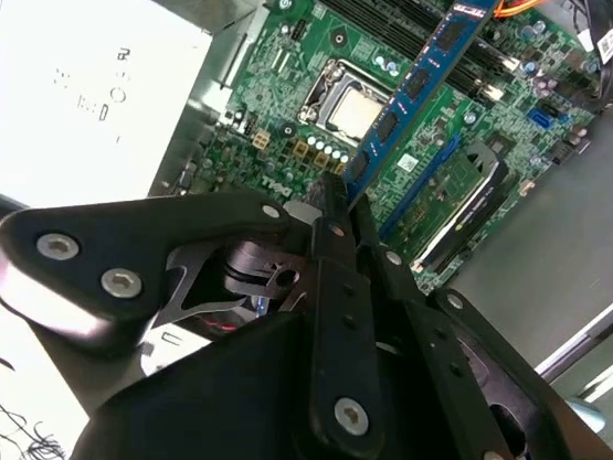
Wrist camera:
| measured distance point (534, 220) to the green motherboard at (286, 93) | 0.214 m. |
| 3D dist the ram at (423, 76) to point (266, 303) | 0.093 m. |
| the green motherboard at (286, 93) camera range | 0.320 m. |
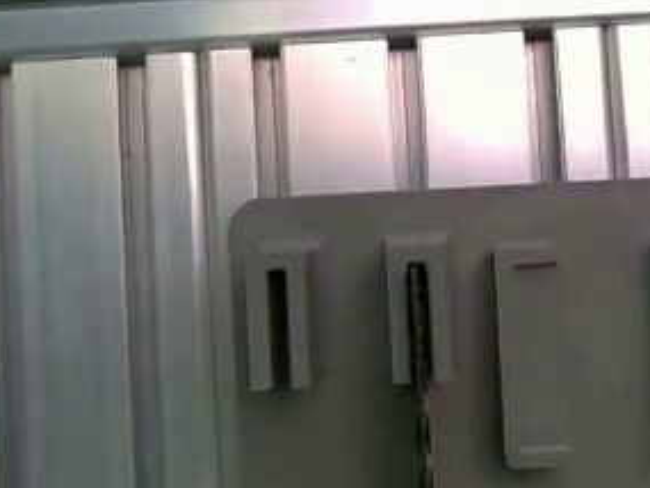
| measured distance the grey fixture at (616, 368) to point (290, 21) | 0.135 m. |
| 3D dist point (580, 53) to point (537, 288) | 0.070 m. |
| point (537, 288) camera range | 0.242 m. |
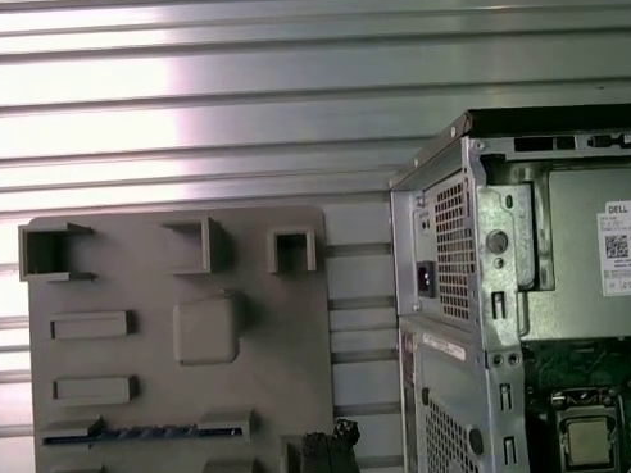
| measured distance point (321, 55) to the grey fixture plate at (271, 289) | 0.181 m. |
| 3D dist point (604, 224) to point (454, 346) | 0.087 m. |
| the grey fixture plate at (271, 289) camera range | 0.370 m. |
